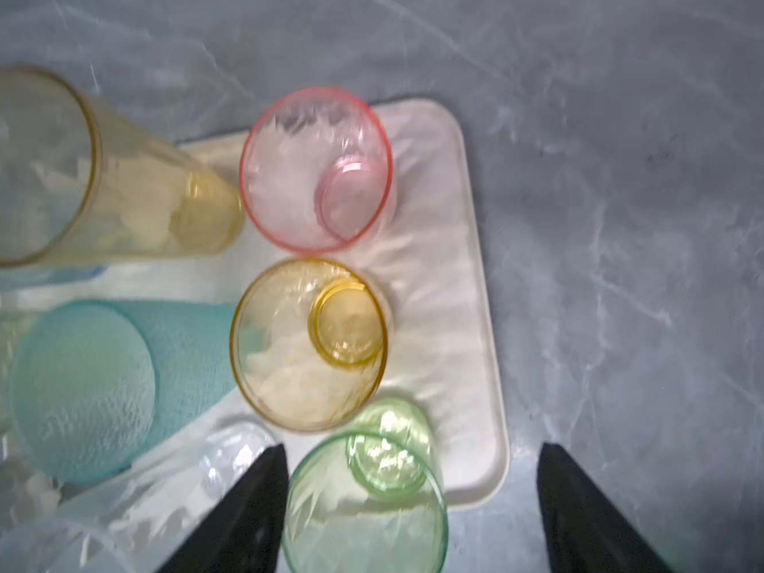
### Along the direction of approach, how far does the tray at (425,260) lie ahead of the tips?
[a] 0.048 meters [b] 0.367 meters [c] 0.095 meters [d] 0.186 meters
d

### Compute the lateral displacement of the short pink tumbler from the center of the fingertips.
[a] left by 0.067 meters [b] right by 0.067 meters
a

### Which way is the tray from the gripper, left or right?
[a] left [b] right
b

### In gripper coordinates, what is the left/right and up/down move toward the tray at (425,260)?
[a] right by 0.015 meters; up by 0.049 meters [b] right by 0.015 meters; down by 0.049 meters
b

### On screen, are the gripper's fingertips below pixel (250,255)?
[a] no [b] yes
b

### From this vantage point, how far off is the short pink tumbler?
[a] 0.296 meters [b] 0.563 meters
a

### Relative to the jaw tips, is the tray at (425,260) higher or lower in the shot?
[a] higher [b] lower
a

